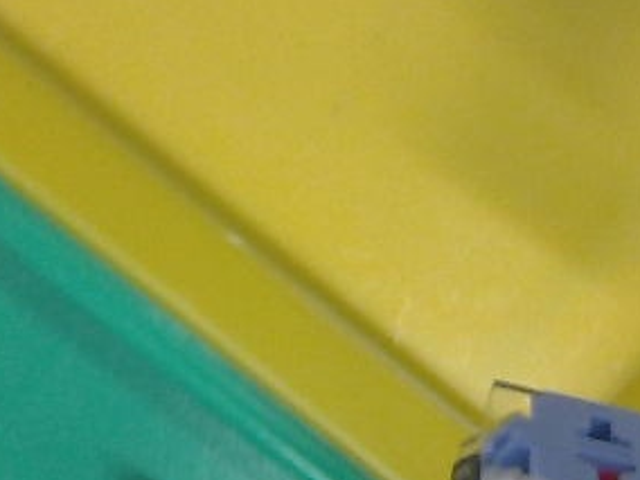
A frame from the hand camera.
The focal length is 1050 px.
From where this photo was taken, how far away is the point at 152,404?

The depth at the point at 152,404 is 286 millimetres.

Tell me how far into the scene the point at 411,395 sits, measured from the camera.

The z-distance from the camera to the point at 411,395 is 268 millimetres.

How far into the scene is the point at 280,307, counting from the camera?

The camera's distance to the point at 280,307 comes out to 266 millimetres.

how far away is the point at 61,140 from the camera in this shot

From where the picture was taken, the point at 61,140 is about 265 millimetres away.

